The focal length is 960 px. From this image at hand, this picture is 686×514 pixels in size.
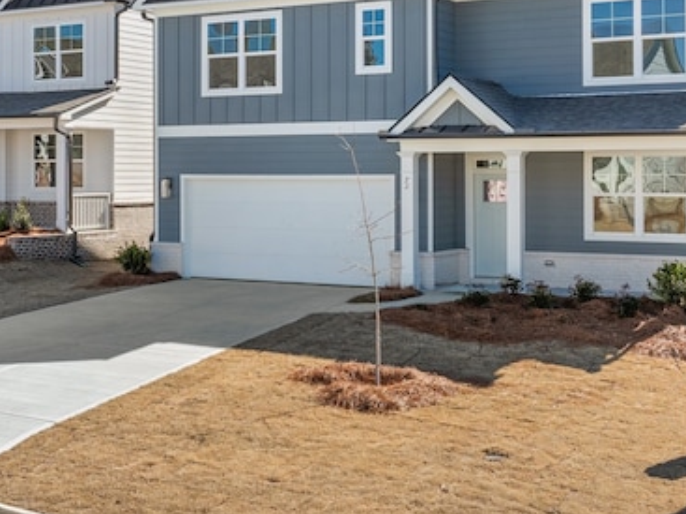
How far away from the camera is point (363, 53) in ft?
59.5

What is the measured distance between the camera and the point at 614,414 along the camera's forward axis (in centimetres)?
1009

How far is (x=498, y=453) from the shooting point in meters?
8.79

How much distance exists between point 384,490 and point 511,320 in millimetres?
6739

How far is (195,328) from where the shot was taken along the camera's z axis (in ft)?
48.4

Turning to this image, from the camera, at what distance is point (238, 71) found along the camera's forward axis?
64.1 ft

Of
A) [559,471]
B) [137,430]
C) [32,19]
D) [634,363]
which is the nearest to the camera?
[559,471]

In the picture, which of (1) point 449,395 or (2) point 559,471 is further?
(1) point 449,395

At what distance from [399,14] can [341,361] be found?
8076mm

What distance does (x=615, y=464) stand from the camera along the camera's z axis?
8501 mm

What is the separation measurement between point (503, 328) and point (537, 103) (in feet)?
17.5

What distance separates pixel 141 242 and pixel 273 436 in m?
17.9

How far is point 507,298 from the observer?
51.9 feet

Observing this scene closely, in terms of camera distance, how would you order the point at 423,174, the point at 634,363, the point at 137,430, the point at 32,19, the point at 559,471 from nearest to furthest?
the point at 559,471
the point at 137,430
the point at 634,363
the point at 423,174
the point at 32,19

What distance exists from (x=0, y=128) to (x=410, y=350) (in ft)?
54.3

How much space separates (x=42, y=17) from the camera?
26.6 m

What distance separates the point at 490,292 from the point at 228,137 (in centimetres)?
647

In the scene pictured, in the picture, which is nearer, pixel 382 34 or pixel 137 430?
pixel 137 430

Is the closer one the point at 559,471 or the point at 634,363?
the point at 559,471

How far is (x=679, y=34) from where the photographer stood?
1631 cm

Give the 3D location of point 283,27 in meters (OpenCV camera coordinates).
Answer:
(-1.19, -4.57, 18.90)

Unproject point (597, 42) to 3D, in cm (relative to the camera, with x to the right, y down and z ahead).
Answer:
(458, -387, 1697)

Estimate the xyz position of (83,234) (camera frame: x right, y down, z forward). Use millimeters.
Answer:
(-6599, -585, 24646)
